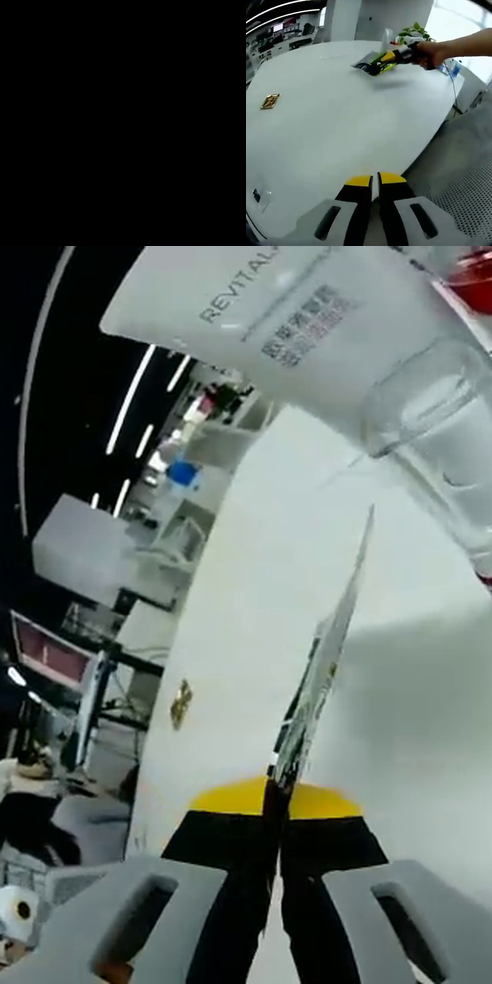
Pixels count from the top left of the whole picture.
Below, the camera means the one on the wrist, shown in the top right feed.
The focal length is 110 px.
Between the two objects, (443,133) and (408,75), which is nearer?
(443,133)

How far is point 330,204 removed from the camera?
53mm

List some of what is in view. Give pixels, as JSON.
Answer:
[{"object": "potted plant", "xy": [414, 32]}, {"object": "small gold packet", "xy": [269, 101]}, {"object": "mesh chair", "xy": [471, 174]}]

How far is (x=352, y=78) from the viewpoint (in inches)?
13.21

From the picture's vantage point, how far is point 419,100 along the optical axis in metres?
0.315

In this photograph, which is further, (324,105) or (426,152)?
(324,105)

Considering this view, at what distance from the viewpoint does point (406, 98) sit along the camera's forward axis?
306mm

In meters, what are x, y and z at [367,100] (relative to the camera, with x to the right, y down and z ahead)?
(-0.005, -0.056, 0.270)

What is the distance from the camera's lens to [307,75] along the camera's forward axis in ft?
1.059

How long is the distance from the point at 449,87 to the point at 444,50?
0.371m

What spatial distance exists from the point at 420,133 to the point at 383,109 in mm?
106

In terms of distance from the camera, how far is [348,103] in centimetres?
25.4

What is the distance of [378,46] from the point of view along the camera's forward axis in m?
0.837

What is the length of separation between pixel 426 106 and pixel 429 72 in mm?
466

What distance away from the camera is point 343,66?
396 millimetres

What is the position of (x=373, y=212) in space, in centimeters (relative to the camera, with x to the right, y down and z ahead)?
(0.5, 13.2, 12.1)

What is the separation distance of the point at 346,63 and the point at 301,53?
43.7 centimetres

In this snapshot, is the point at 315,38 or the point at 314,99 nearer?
the point at 314,99
